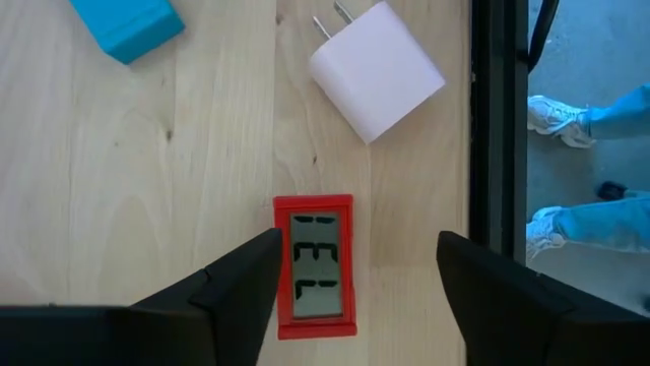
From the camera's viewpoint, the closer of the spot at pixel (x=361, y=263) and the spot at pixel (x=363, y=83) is the spot at pixel (x=363, y=83).
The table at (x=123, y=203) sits 153 mm from the camera.
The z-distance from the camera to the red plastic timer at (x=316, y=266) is 146 mm.
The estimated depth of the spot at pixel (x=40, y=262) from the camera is 151 mm.
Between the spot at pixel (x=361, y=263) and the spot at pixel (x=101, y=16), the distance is 158 mm.
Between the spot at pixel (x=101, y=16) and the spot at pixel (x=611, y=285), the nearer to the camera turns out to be the spot at pixel (x=101, y=16).
